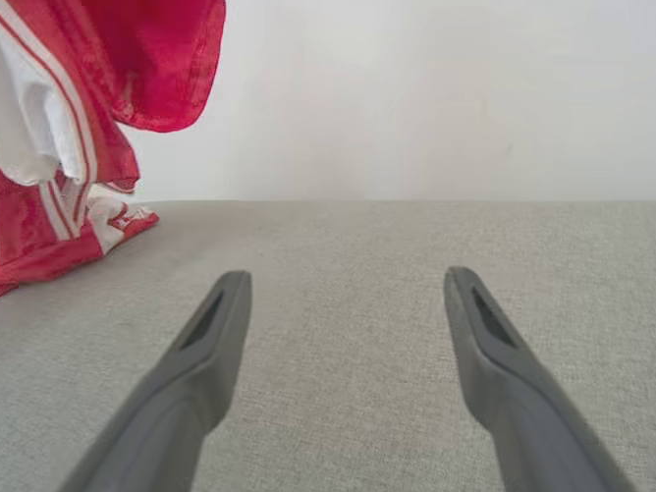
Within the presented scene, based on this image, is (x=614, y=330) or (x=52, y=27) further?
(x=52, y=27)

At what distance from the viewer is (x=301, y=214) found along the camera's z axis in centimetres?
47.8

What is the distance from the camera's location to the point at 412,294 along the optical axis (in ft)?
1.032

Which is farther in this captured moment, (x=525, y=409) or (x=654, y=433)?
(x=654, y=433)

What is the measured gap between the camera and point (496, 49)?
1.757ft

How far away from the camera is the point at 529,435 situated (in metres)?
0.069

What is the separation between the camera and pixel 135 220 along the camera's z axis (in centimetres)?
51.4

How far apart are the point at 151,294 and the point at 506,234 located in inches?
11.02

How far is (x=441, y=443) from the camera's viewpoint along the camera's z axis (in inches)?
8.57

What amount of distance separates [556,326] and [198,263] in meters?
0.283

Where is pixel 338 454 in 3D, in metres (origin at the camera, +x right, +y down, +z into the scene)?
(0.005, 0.097, 0.226)

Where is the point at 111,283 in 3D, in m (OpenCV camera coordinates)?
(-0.183, 0.032, 0.422)

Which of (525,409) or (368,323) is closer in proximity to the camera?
(525,409)

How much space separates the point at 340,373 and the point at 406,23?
1.501ft

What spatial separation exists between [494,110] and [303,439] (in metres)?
0.471

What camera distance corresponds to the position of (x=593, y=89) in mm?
511

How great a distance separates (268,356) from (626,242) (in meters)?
0.258

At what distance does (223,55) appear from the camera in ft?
2.262

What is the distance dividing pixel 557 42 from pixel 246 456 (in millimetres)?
513

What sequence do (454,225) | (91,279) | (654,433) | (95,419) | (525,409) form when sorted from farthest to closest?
(91,279)
(454,225)
(95,419)
(654,433)
(525,409)

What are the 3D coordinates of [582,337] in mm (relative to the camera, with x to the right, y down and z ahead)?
(137, 49, 251)

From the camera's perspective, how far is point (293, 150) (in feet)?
2.348

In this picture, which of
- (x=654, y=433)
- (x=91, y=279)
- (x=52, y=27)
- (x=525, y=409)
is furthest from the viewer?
(x=91, y=279)
